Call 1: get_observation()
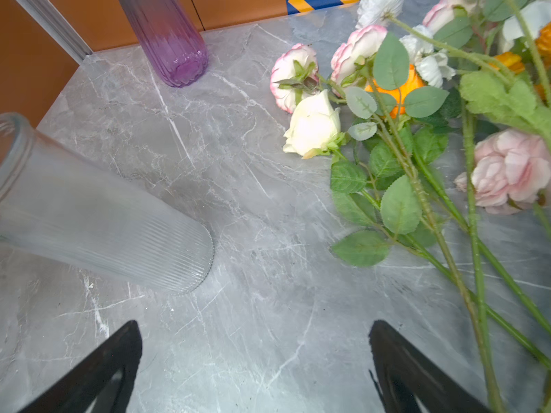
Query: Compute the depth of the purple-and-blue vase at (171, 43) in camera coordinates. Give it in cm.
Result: 36.9
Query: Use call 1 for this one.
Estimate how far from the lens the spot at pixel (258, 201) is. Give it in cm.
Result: 29.2
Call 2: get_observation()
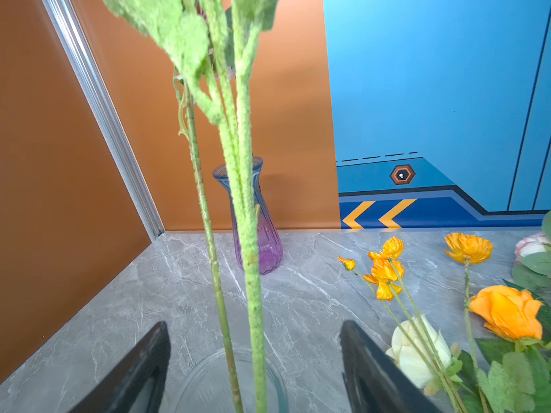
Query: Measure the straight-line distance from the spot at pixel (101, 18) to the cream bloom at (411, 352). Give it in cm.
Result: 87.9
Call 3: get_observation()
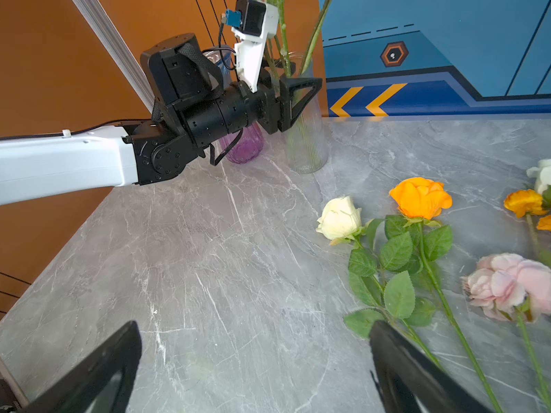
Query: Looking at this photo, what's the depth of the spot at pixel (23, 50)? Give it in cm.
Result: 49.3
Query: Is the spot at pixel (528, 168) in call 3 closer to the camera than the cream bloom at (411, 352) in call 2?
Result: no
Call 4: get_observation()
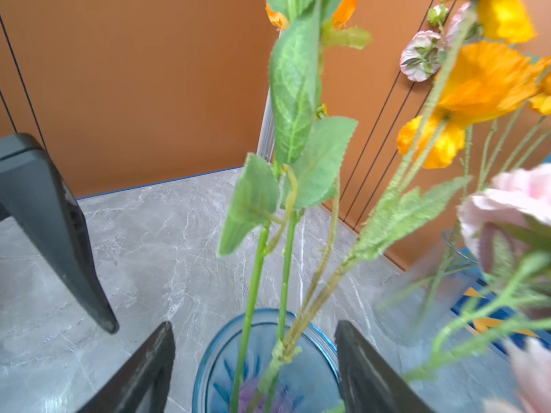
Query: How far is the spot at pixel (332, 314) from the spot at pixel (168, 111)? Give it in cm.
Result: 59.7
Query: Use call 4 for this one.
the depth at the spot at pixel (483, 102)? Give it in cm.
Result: 14.2
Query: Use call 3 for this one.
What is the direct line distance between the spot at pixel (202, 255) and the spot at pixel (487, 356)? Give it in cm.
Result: 41.3
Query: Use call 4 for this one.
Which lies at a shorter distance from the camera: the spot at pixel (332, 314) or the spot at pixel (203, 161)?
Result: spot at pixel (332, 314)
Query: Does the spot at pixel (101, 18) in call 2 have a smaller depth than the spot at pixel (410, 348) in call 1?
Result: no
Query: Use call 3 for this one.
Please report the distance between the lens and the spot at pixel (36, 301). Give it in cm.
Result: 48.5
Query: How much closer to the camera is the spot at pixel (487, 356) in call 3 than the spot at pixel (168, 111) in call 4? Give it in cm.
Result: 31.3
